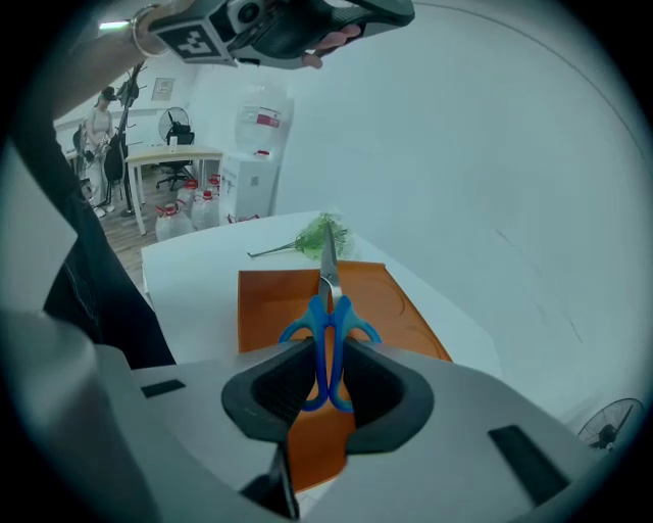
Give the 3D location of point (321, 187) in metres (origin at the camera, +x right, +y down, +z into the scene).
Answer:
(-0.036, -0.385, 0.763)

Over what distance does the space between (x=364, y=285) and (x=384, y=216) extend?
509 millimetres

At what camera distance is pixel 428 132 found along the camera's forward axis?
0.448m

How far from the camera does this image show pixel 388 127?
0.518 meters

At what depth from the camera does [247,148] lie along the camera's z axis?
0.662 m

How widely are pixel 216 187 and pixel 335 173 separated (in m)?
0.863

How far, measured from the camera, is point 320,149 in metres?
0.710

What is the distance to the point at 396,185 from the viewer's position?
1.943 feet

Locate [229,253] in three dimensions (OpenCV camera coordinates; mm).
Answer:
(-195, -14, 271)

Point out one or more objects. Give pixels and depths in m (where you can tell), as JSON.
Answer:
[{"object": "scissors", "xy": [329, 330]}, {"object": "green sprig", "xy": [318, 237], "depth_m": 0.365}, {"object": "flat orange container", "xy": [263, 307]}, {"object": "white table", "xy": [189, 269], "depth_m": 0.211}]

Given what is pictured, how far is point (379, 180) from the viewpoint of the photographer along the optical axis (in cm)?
62.0

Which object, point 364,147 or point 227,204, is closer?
point 364,147

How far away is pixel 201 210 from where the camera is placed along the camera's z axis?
781mm

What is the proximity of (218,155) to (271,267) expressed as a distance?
1.220 meters

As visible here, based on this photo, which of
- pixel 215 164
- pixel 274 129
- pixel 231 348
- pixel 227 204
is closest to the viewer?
pixel 231 348

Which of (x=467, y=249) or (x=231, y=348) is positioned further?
(x=467, y=249)

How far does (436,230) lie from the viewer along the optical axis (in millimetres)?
568

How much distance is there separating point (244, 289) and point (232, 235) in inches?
7.37
